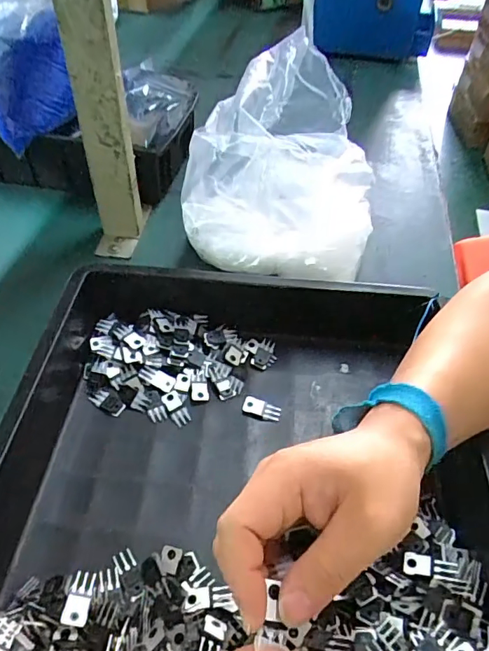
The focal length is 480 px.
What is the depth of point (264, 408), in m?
0.445
